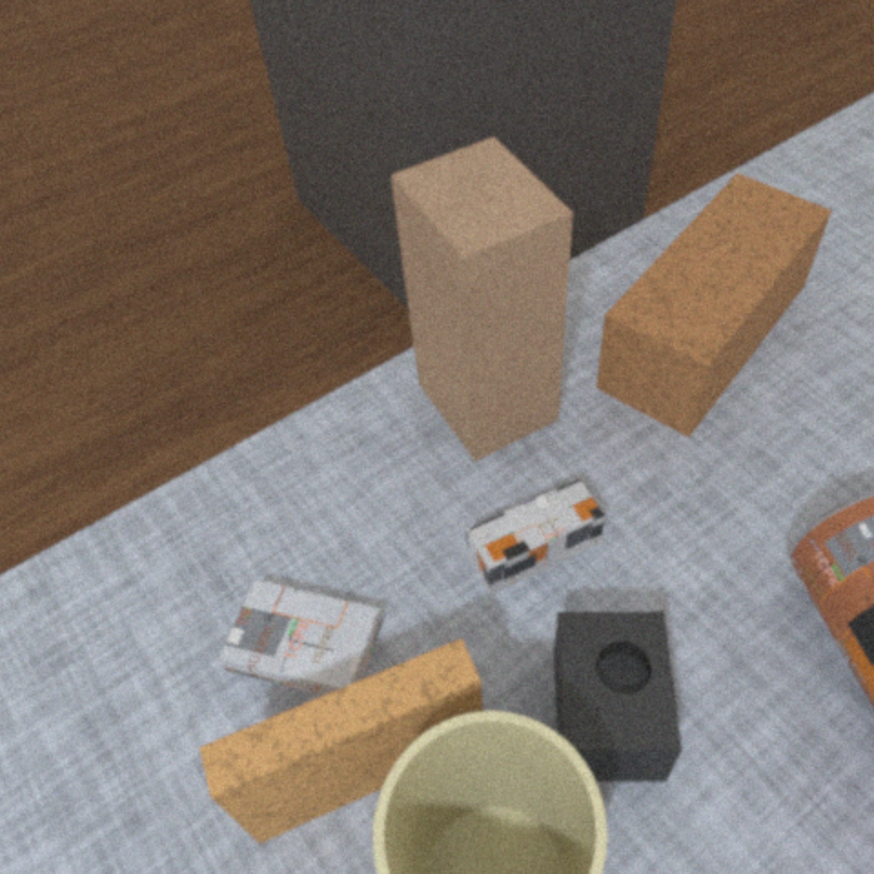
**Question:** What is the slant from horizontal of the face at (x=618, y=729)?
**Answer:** 0 deg.

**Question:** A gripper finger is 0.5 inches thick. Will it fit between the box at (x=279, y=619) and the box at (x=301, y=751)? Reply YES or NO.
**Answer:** YES.

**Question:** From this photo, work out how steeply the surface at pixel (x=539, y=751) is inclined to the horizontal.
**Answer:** 89 deg.

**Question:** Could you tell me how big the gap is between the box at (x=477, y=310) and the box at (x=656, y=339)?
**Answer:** 1.4 inches.

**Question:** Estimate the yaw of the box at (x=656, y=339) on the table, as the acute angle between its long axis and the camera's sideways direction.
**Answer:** 51 deg.

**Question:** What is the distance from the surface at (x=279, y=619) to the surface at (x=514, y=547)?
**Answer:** 5.1 inches.

